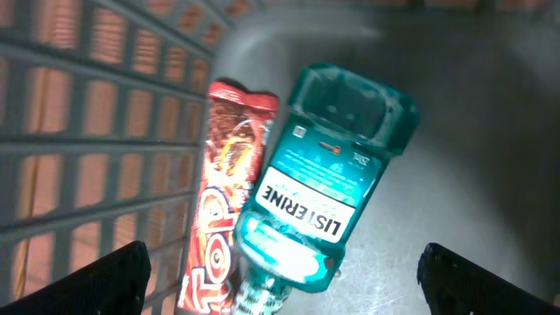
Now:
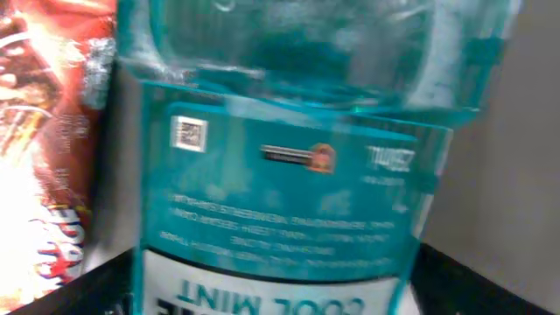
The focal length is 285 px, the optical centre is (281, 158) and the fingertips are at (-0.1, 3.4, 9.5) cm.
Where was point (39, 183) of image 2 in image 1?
[245, 172]
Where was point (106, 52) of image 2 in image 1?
[270, 124]
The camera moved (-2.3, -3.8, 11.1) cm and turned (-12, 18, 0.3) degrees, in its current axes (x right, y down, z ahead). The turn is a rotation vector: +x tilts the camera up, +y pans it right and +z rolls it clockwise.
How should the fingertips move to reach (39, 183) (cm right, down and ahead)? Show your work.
Same point in image 1: (245, 172)
Lens distortion: small
With the camera's turn undone = (245, 172) rotated by (12, -18, -0.3) degrees = (145, 110)
Shift in x = 145 − 39 = 106 px
Pixels from centre = 145 − 281 = -136 px
Depth = (focal length × move right − pixels from centre × move ahead) / shift = (285 × (-2.3) − (-136) × 11.1) / 106 = (-655.5 − (-1509.6)) / 106 = 854.1 / 106 = 8.1 cm
Right of the camera = (x − centre x) × depth / focal length = (39 − 281) × 8.1 / 285 = -6.9 cm
Down from the camera = (y − centre y) × depth / focal length = (183 − 158) × 8.1 / 285 = 0.7 cm
Offset = (right, down, depth) − fingertips = (-6.9, 0.7, 8.1) − (-0.1, 3.4, 9.5) = (-6.8, -2.7, -1.4) cm
Would the fingertips close on that exact spot? no
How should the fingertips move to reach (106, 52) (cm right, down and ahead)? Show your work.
Same point in image 1: (270, 124)
Lens distortion: small
With the camera's turn undone = (270, 124) rotated by (12, -18, -0.3) degrees = (172, 56)
Shift in x = 172 − 106 = 66 px
Pixels from centre = 172 − 281 = -109 px
Depth = (focal length × move right − pixels from centre × move ahead) / shift = (285 × (-2.3) − (-109) × 11.1) / 66 = (-655.5 − (-1209.9)) / 66 = 554.4 / 66 = 8.4 cm
Right of the camera = (x − centre x) × depth / focal length = (106 − 281) × 8.4 / 285 = -5.2 cm
Down from the camera = (y − centre y) × depth / focal length = (52 − 158) × 8.4 / 285 = -3.1 cm
Offset = (right, down, depth) − fingertips = (-5.2, -3.1, 8.4) − (-0.1, 3.4, 9.5) = (-5.1, -6.5, -1.1) cm
Would the fingertips close on that exact spot? no
